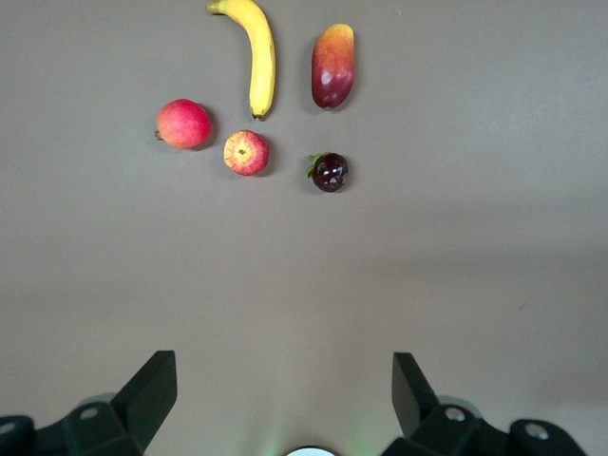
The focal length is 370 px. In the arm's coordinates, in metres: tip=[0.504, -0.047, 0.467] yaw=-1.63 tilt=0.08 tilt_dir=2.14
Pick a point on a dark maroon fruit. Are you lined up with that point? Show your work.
Dark maroon fruit: pixel (328, 170)
Going straight down, the gripper lands at: (319, 230)
Offset right in the picture ≈ 0.017 m
Offset up in the picture ≈ 0.099 m
Picture right, in the arm's axes = (cos(yaw), sin(yaw)) = (cos(-1.63), sin(-1.63)) = (-0.059, -0.998)
Picture up, in the arm's axes = (-sin(yaw), cos(yaw)) = (0.998, -0.059)
Move = offset right × picture right + offset up × picture up = 0.017 × (-0.059, -0.998) + 0.099 × (0.998, -0.059) = (0.098, -0.023) m
Target = tip + move = (0.504, -0.047) + (0.098, -0.023) = (0.602, -0.070) m
Distance to move = √(0.098² + (-0.023)²) = 0.101 m
Lined up (within 0.02 m)? 0.101 ≥ 0.02, so no
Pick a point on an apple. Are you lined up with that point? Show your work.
Apple: pixel (245, 149)
Going straight down, the gripper lands at: (319, 230)
Offset right in the picture ≈ -0.107 m
Offset up in the picture ≈ 0.133 m
Picture right, in the arm's axes = (cos(yaw), sin(yaw)) = (cos(-1.63), sin(-1.63)) = (-0.059, -0.998)
Picture up, in the arm's axes = (-sin(yaw), cos(yaw)) = (0.998, -0.059)
Move = offset right × picture right + offset up × picture up = -0.107 × (-0.059, -0.998) + 0.133 × (0.998, -0.059) = (0.139, 0.099) m
Target = tip + move = (0.504, -0.047) + (0.139, 0.099) = (0.643, 0.052) m
Distance to move = √(0.139² + 0.099²) = 0.171 m
Lined up (within 0.02 m)? 0.171 ≥ 0.02, so no
